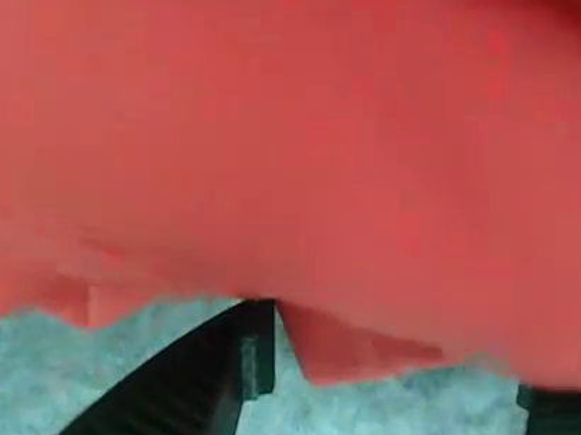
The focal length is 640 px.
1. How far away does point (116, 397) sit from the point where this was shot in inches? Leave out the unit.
3.9
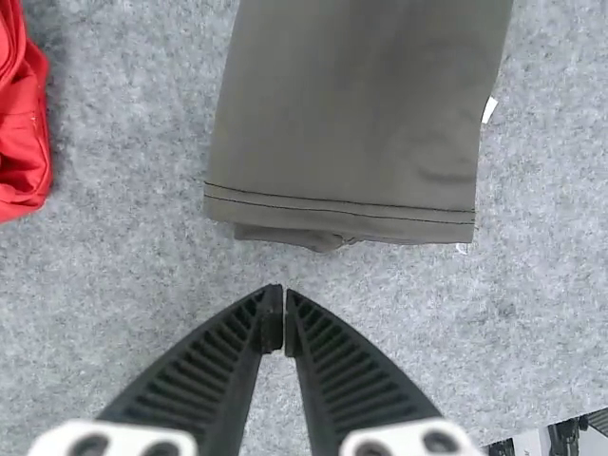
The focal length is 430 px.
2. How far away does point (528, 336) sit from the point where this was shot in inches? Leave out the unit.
12.2
